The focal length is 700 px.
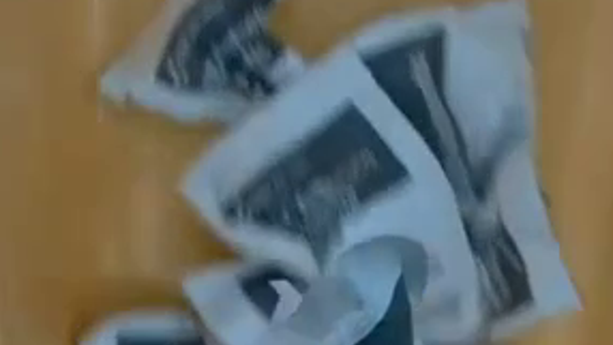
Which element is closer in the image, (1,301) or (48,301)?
(1,301)

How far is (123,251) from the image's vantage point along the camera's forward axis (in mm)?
147

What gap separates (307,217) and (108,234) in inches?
1.76

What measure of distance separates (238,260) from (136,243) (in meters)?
0.022

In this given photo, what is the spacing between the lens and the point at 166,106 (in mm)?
136

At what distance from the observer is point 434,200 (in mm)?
131

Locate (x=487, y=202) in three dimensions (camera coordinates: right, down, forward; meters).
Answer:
(0.036, 0.006, 0.139)

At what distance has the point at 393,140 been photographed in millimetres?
129

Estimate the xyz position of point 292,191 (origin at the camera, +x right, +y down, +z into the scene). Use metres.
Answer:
(-0.003, 0.004, 0.129)

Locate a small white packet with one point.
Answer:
[341,303]

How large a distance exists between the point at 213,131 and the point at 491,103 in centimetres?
5.5

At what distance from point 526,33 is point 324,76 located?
42 mm

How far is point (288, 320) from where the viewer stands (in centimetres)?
13.3

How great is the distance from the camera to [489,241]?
0.140m

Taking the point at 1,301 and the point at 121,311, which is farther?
the point at 121,311

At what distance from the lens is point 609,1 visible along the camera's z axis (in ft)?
0.483

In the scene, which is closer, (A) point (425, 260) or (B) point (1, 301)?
(B) point (1, 301)

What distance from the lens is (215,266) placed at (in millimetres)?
148
